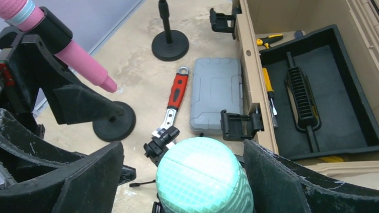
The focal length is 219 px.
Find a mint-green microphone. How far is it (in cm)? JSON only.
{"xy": [200, 184], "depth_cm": 10.5}
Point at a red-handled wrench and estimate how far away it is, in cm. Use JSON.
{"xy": [175, 93], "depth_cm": 56.0}
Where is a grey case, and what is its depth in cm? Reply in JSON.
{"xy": [215, 98], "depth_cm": 50.8}
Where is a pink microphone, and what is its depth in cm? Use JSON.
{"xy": [83, 61], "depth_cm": 31.2}
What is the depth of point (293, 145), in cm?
46.8
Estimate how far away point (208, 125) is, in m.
0.484
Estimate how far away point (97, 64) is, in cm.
33.7
